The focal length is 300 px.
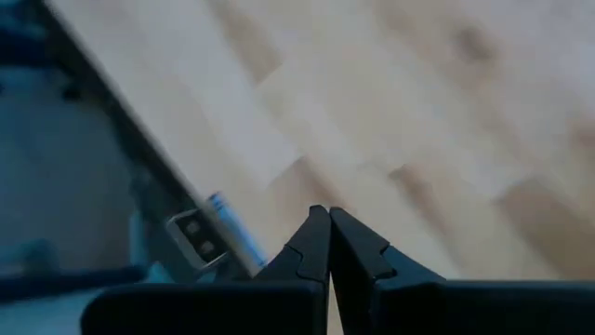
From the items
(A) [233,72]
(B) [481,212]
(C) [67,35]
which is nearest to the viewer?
(B) [481,212]

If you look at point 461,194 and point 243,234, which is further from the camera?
point 243,234

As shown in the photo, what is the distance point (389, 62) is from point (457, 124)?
7.1cm

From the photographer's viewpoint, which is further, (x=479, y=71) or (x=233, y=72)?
(x=233, y=72)

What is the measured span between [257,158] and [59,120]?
20.4 cm

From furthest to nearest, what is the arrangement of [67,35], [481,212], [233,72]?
1. [67,35]
2. [233,72]
3. [481,212]

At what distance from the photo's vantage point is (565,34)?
8.65 inches

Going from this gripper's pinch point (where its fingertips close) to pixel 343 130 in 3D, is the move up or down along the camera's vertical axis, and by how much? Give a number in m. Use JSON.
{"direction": "up", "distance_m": 0.048}

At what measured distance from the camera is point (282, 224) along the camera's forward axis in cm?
24.9

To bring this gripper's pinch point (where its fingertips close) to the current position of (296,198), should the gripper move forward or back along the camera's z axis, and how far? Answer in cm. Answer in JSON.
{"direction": "forward", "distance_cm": 13.8}

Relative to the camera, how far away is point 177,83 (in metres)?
0.26

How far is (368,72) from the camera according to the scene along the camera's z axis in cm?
24.0

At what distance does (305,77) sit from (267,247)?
144 mm

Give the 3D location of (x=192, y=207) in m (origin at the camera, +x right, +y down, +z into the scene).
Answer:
(-0.092, 0.034, 0.251)

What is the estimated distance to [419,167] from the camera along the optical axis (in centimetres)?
23.4

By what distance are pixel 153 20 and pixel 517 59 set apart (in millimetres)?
301

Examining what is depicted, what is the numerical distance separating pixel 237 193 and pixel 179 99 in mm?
97

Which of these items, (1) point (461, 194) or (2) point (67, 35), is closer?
(1) point (461, 194)

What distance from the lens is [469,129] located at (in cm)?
22.9

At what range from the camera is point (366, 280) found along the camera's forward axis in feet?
0.20

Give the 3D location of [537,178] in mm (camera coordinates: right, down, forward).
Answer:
(174, 8, 222)

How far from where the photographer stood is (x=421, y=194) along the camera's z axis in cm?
23.3

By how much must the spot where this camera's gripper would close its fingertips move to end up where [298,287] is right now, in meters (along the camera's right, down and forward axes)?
(-0.011, -0.005, -0.074)

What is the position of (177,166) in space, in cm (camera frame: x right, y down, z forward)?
(-11.0, -0.1, 26.3)

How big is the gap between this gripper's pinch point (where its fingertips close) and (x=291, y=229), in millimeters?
144

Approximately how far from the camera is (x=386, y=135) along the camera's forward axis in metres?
0.24

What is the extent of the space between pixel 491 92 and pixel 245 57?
0.20 m
